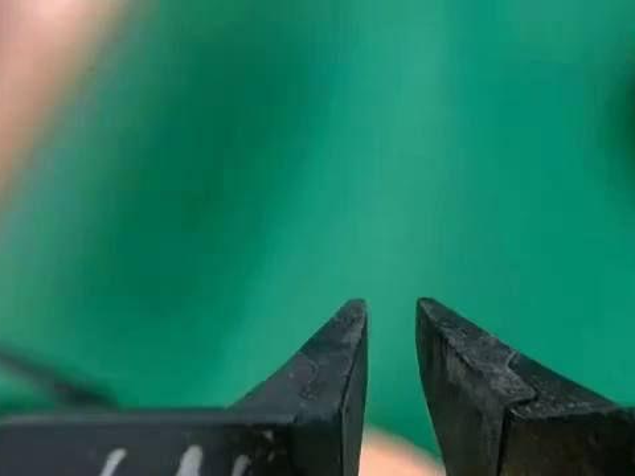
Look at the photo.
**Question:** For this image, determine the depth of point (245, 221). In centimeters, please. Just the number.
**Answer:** 31.2

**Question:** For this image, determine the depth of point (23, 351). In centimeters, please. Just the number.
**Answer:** 30.9

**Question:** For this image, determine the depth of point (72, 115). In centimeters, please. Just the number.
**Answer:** 37.2

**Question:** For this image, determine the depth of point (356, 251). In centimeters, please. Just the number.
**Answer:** 28.9

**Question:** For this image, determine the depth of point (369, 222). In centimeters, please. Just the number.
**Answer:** 29.5

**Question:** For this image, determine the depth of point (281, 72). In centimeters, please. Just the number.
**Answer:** 35.1

